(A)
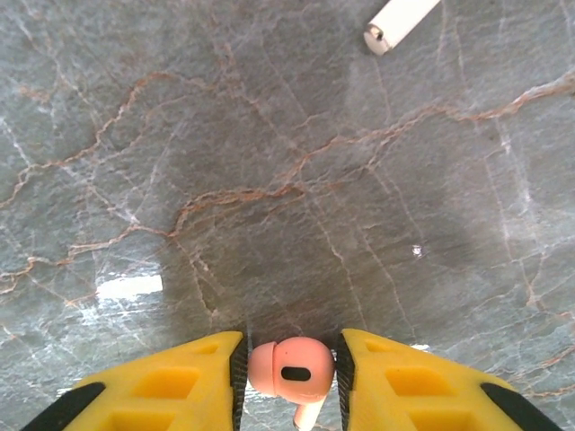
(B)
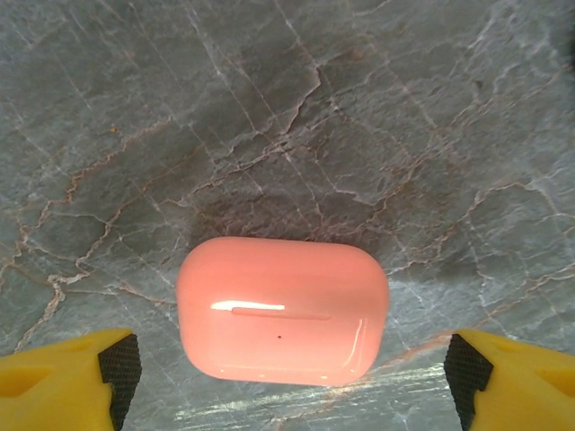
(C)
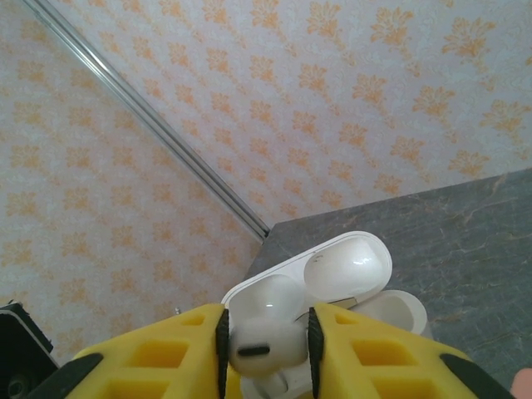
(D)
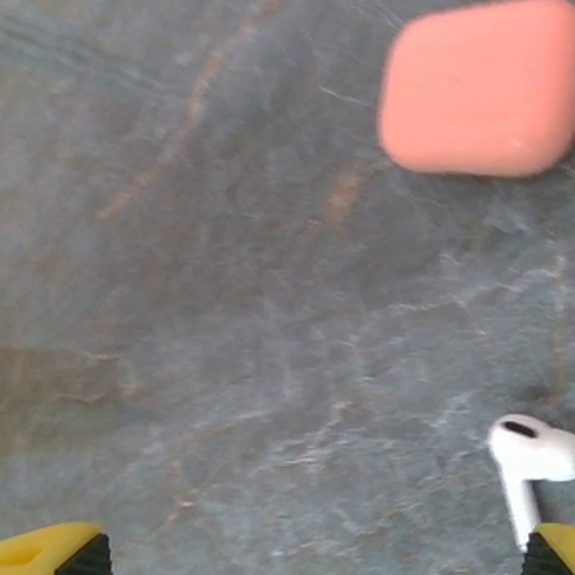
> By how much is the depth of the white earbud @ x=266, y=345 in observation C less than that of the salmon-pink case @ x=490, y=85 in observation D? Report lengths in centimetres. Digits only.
8.1
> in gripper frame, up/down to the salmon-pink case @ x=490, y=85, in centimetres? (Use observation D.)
up 5.1
